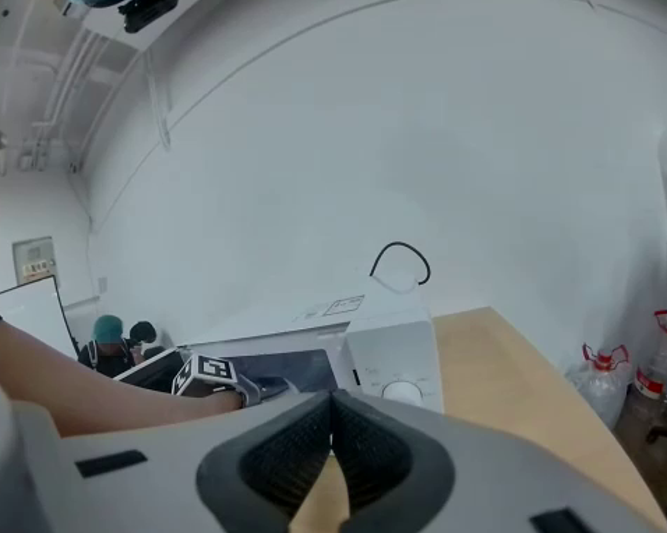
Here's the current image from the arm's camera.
point-to-point distance the microwave at (385, 343)–the surface at (519, 286)	28 inches.
point-to-point distance the surface at (250, 398)–the surface at (371, 316)	9 inches.
point-to-point distance the surface at (433, 215)–the surface at (163, 362)	31 inches.
point-to-point distance the surface at (176, 374)–the surface at (198, 296)	33 inches.
the microwave at (385, 343) observed depth	7 inches.
